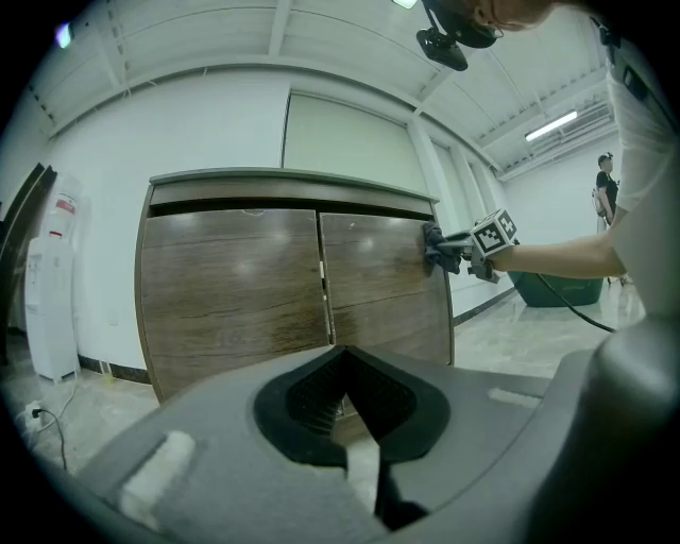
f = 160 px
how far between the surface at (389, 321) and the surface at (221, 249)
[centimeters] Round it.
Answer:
37 cm.
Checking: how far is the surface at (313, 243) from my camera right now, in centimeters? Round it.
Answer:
31 cm.
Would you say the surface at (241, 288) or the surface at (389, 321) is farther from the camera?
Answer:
The surface at (389, 321).
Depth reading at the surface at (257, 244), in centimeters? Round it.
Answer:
27 cm.
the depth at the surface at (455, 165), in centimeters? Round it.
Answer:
196 cm.
